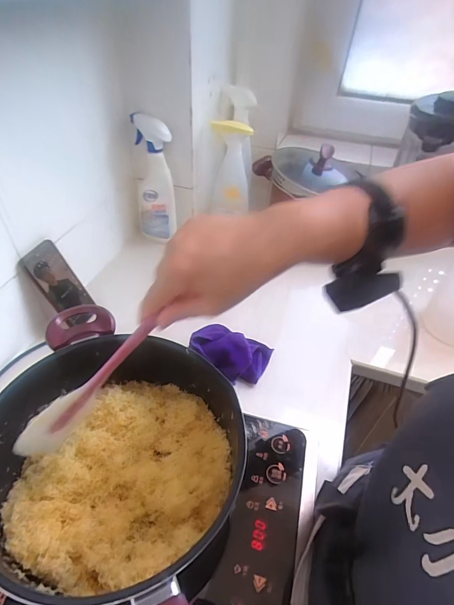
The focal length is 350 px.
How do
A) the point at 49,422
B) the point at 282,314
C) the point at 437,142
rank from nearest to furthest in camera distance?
the point at 49,422, the point at 282,314, the point at 437,142

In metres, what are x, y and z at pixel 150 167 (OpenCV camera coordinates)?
(-0.172, -0.298, 0.784)

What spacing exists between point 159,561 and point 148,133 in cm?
74.6

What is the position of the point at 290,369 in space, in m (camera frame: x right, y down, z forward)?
(0.117, 0.128, 0.647)

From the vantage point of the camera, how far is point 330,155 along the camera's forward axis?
875 mm

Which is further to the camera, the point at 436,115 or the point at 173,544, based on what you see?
the point at 436,115

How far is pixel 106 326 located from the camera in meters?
0.422

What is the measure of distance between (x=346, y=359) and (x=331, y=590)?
403 mm

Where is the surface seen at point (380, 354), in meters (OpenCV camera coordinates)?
(0.271, 0.095, 0.625)

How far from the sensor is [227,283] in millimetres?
264

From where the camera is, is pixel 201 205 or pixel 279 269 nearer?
pixel 279 269

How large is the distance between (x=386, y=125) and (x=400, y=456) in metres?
1.144

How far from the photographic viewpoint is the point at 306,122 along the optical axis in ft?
3.754

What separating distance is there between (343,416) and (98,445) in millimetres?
441

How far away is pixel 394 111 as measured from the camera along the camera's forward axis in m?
1.068

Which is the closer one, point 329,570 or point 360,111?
point 329,570

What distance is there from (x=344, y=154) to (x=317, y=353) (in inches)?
28.33

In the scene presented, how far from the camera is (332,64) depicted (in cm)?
104.6

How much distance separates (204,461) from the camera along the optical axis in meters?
0.376

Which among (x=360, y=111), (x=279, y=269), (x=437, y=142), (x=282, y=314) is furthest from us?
(x=360, y=111)

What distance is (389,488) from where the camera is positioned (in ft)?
0.787

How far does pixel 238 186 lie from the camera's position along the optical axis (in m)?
0.846

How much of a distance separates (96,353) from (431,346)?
612mm
